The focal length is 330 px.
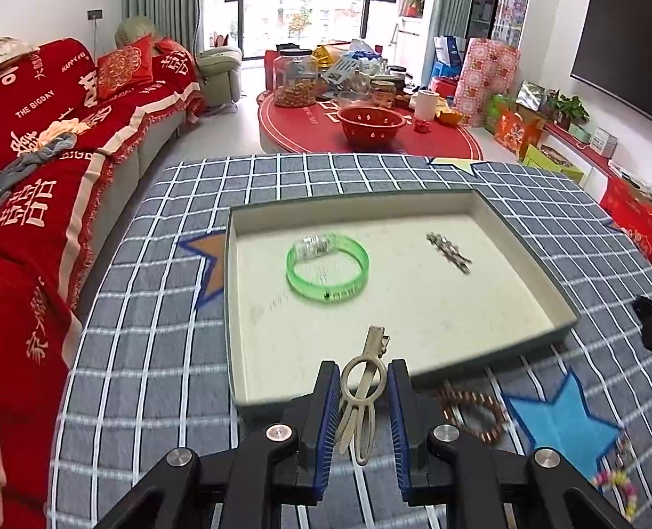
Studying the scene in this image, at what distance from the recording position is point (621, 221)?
1.145 meters

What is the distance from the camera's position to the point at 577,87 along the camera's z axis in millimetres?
1651

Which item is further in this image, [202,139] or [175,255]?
[202,139]

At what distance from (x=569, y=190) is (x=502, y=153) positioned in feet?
5.946

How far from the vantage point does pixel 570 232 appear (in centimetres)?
38.2

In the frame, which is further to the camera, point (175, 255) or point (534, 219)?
point (534, 219)

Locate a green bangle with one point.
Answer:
[327,270]

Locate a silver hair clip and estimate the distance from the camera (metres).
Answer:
[448, 251], 0.324 metres

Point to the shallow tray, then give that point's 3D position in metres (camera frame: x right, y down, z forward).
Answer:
[413,312], at (0.074, 0.040, 0.269)

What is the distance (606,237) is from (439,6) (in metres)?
3.315

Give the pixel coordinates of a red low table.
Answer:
(307, 127)

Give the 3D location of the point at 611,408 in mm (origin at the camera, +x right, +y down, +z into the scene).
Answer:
(251, 126, 188)

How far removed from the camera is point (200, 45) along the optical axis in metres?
2.532

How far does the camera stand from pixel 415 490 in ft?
0.188

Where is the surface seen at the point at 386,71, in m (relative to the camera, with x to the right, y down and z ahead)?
(0.232, -0.825, 1.206)

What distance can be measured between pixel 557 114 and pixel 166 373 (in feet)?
8.960

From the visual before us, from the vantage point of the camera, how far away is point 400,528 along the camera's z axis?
148mm

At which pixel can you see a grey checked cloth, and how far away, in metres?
(158, 348), 0.245 metres

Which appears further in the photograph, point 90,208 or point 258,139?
point 258,139

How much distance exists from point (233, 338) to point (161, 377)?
7.1 centimetres

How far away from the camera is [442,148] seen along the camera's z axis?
0.843 meters

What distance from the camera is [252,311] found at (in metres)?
0.270

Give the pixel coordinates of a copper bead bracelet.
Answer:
(473, 414)
